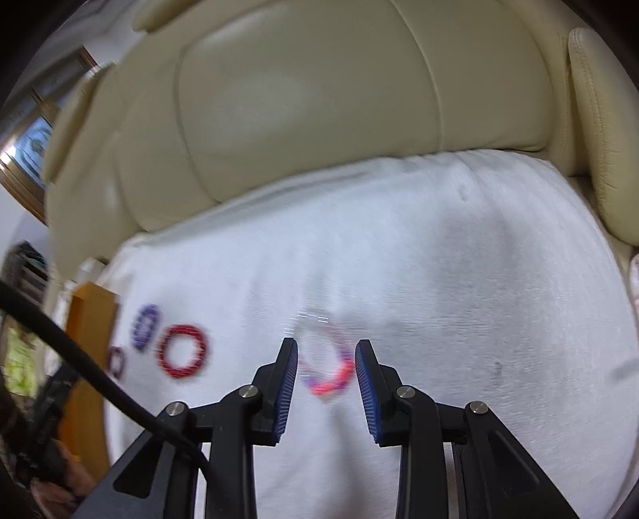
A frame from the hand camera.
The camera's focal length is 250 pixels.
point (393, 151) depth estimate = 21.9 centimeters
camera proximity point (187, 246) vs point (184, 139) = point (184, 139)
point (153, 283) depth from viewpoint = 27.8 centimeters
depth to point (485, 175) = 18.0 centimeters
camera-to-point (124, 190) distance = 33.7 centimeters
